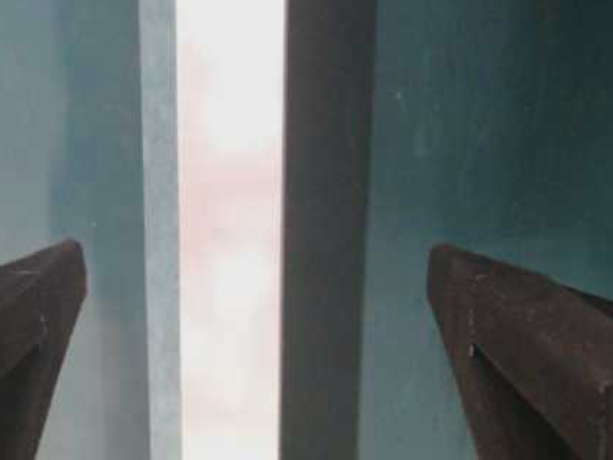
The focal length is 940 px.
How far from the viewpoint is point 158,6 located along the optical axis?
0.165 metres

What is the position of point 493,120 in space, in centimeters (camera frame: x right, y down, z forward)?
(3.4, -2.0, 17.2)

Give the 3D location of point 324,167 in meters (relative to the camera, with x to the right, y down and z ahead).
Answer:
(0.003, -0.012, 0.175)

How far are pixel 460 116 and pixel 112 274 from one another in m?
0.072

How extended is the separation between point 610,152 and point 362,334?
0.187ft

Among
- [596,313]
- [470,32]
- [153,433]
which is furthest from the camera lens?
[153,433]

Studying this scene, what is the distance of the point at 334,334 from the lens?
0.184 metres

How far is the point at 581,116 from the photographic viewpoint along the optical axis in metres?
0.172

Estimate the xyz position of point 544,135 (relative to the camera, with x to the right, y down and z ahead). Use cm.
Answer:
(4.3, -1.7, 17.3)

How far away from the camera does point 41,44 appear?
0.168 m

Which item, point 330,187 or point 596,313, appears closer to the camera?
point 596,313

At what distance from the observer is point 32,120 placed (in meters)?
0.172

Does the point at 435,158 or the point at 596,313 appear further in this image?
the point at 435,158

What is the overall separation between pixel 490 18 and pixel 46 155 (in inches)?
3.33

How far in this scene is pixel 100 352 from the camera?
0.607 feet

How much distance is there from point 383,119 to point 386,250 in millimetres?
25

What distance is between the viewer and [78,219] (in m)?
0.177

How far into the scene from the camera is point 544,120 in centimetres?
17.2

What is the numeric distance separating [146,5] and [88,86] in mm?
18

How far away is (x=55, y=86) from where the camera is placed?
170mm

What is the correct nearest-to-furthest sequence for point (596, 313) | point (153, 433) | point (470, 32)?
point (596, 313) < point (470, 32) < point (153, 433)

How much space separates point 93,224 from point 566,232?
89 millimetres

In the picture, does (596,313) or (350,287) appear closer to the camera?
(596,313)
